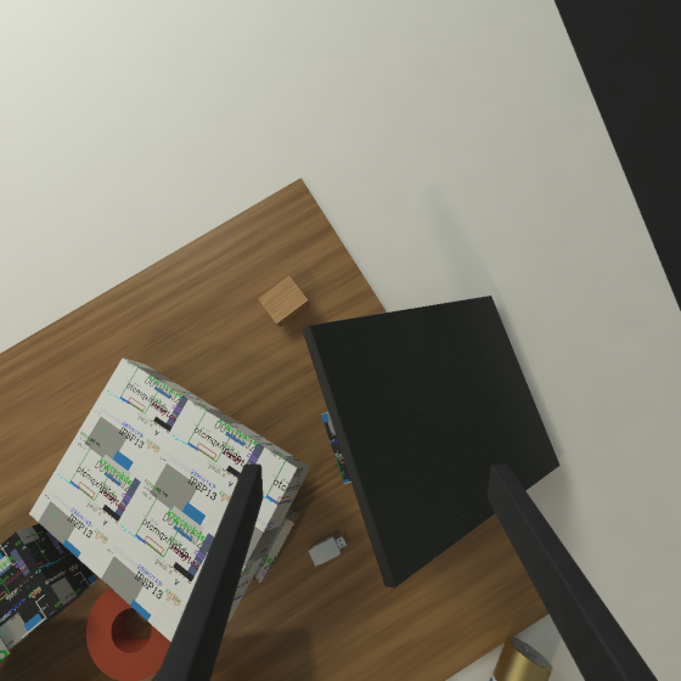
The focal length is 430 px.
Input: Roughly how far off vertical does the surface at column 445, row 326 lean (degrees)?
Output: Roughly 51 degrees
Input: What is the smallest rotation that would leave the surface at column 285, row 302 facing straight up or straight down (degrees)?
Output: Roughly 0 degrees
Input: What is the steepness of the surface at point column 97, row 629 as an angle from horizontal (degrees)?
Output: Roughly 0 degrees
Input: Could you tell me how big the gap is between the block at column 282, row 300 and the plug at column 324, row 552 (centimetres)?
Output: Roughly 18 cm
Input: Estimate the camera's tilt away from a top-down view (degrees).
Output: Roughly 9 degrees
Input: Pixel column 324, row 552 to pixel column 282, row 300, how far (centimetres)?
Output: Roughly 21 cm
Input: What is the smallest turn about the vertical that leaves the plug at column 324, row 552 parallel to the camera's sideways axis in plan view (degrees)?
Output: Roughly 26 degrees
